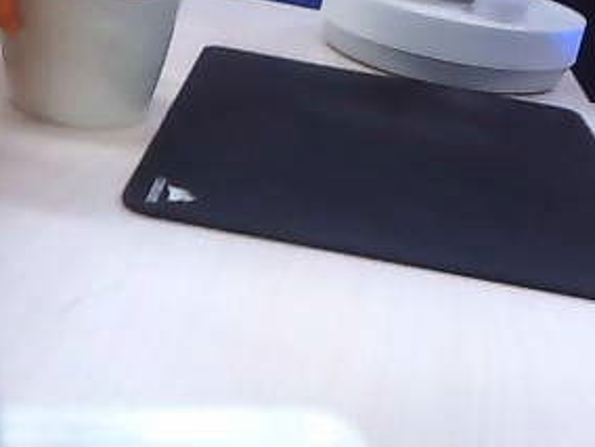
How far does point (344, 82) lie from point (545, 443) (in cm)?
39.8

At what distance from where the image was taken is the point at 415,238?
1.484ft

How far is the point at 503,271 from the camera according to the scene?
0.43 meters

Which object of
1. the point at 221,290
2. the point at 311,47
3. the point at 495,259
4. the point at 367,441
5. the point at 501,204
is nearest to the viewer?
the point at 367,441

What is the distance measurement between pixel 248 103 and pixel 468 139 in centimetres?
13.7

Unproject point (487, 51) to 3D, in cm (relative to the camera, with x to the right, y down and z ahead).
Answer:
(13.3, -12.1, 70.8)

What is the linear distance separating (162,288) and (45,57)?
0.586 feet

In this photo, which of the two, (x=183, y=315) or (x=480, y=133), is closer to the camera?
(x=183, y=315)

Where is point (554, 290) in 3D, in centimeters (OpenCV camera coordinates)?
(11.3, 3.0, 43.2)

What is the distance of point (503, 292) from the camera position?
0.42 meters

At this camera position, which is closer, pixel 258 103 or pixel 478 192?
pixel 478 192

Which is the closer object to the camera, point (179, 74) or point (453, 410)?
point (453, 410)

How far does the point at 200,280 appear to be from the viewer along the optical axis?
15.00 inches

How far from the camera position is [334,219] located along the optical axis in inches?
17.91

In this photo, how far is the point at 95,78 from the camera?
49.6cm

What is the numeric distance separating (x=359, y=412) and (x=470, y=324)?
0.299 ft

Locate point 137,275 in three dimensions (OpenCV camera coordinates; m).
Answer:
(-0.064, 0.021, 0.374)

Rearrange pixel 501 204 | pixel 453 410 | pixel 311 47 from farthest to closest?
1. pixel 311 47
2. pixel 501 204
3. pixel 453 410

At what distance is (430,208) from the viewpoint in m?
0.49

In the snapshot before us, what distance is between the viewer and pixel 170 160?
0.48 metres

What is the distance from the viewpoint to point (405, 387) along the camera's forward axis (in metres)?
0.34

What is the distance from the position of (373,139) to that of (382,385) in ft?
0.85

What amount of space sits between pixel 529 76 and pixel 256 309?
429 mm
